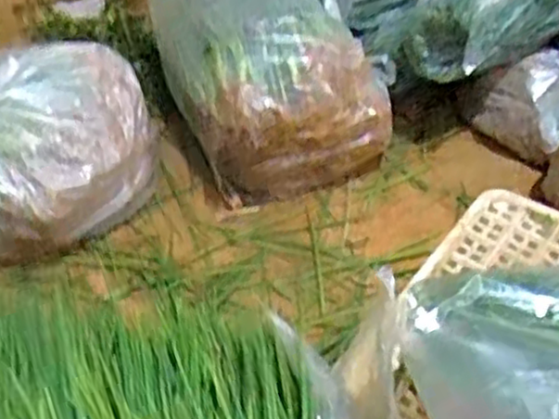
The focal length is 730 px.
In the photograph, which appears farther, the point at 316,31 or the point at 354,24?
the point at 354,24

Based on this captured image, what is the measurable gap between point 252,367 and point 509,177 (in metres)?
0.735

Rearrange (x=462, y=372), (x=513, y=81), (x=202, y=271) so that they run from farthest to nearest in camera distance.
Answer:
(x=513, y=81), (x=202, y=271), (x=462, y=372)

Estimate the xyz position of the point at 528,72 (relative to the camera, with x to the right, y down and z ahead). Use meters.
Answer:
(0.415, -0.226, 1.247)

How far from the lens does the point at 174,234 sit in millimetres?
1120

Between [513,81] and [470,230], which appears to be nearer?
[470,230]

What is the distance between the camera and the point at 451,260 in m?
0.881

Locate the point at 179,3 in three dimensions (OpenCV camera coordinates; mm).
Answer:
(-168, -344, 1234)

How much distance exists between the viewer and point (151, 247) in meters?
1.095

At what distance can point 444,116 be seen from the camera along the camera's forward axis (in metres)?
1.367

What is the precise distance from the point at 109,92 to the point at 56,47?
10.1cm

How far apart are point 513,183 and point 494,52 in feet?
0.779

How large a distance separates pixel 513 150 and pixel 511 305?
2.413 ft

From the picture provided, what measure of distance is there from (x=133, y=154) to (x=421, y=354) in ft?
2.044

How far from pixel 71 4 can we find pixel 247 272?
83.2 centimetres

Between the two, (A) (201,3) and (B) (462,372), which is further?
(A) (201,3)

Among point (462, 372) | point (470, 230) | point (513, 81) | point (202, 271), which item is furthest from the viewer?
point (513, 81)

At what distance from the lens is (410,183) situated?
4.011 feet

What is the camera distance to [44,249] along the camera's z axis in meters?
0.984

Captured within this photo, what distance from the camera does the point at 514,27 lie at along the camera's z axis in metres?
1.174

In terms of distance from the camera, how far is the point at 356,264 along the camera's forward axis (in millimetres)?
1087

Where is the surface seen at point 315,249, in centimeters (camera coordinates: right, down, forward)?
(5.5, 6.2, 110.8)

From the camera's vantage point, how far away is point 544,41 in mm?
1264
